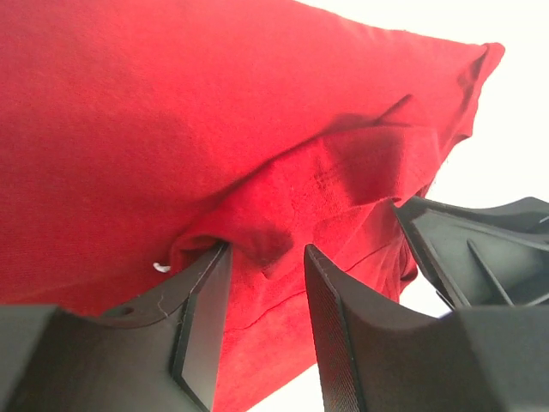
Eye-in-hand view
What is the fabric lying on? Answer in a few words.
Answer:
A plain white surface
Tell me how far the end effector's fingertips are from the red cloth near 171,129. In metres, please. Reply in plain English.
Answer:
Looks like 0.066 m.
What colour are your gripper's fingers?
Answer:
They are dark grey.
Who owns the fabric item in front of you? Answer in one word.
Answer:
Unknown
